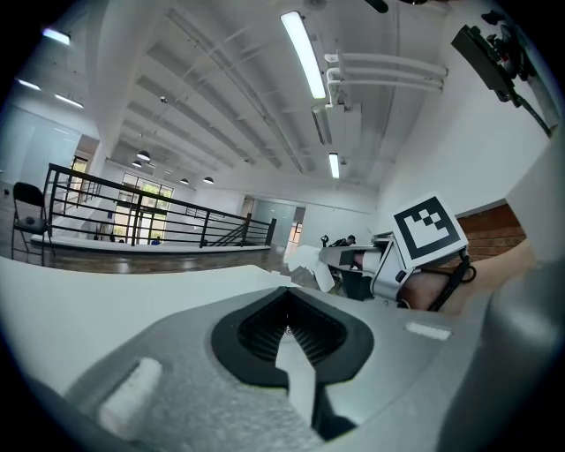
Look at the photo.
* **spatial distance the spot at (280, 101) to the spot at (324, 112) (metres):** 1.18
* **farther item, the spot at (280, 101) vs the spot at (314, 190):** spot at (314, 190)
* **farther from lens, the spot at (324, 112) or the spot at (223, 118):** spot at (223, 118)
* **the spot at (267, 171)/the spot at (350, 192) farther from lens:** spot at (267, 171)
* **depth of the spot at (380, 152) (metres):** 2.46
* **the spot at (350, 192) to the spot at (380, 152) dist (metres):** 1.98
